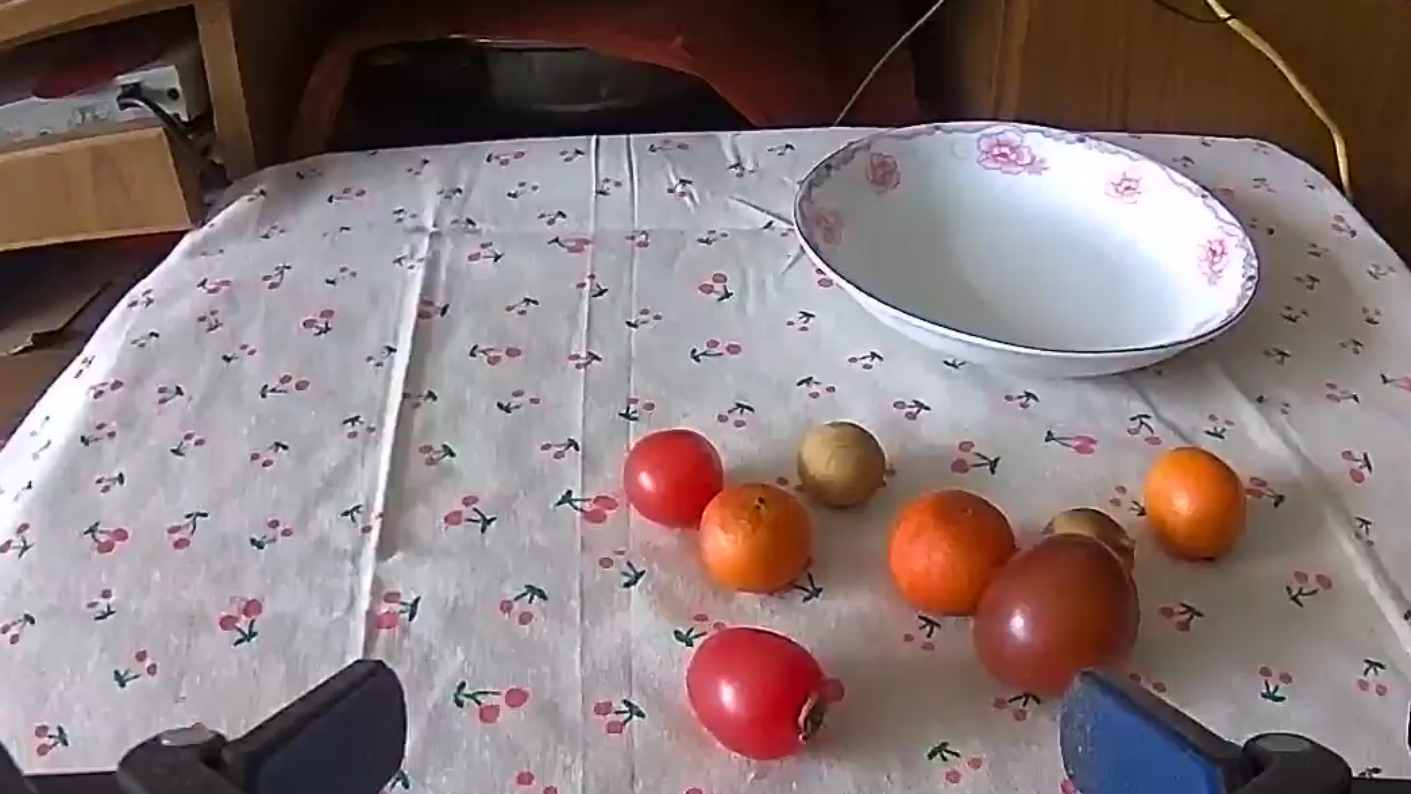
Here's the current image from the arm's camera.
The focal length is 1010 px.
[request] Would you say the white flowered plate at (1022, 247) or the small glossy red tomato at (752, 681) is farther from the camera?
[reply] the white flowered plate
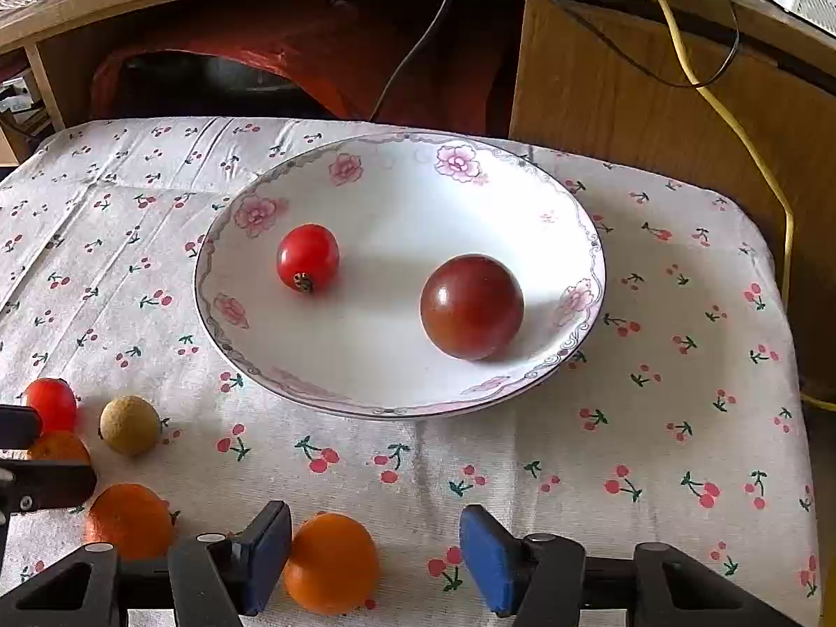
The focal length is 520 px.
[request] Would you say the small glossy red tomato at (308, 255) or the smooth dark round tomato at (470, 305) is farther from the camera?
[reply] the small glossy red tomato
